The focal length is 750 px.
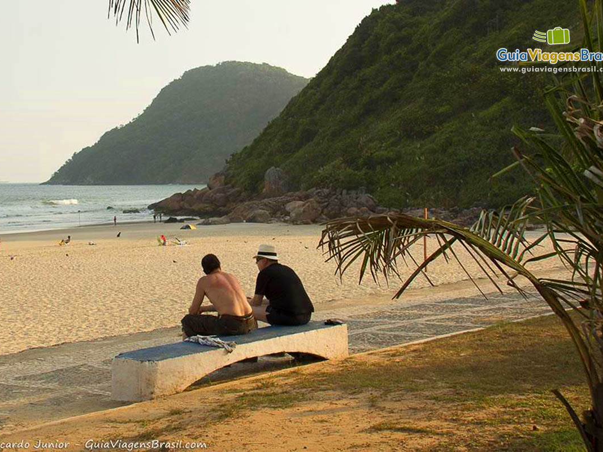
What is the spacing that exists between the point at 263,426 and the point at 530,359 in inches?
112

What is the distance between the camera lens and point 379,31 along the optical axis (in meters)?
53.8

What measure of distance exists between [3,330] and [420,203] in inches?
1126

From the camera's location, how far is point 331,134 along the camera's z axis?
48507 millimetres

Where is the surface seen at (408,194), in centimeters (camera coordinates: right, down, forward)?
(540, -161, 3770)

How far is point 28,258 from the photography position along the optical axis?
70.7 ft

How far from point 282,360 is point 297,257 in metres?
12.1

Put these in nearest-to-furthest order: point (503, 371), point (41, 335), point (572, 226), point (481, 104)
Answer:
point (572, 226)
point (503, 371)
point (41, 335)
point (481, 104)

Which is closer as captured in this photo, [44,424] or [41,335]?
[44,424]

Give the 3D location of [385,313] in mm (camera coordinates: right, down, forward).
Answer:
(1126, 1175, 10093)

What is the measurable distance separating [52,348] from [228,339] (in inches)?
121

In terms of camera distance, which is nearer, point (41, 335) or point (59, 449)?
point (59, 449)

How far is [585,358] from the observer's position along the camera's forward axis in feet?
11.0

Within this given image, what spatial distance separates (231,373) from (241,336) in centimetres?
47

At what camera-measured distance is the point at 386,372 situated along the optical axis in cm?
622

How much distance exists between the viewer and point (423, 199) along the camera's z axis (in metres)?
36.7

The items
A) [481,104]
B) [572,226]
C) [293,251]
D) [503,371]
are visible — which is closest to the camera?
[572,226]

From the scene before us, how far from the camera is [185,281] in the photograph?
15022mm

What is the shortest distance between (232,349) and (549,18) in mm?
42751

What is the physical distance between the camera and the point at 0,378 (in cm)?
689

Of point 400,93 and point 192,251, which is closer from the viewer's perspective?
point 192,251

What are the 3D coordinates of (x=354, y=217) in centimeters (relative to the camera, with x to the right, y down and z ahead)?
(26, -4, 378)

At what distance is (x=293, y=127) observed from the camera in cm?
5258
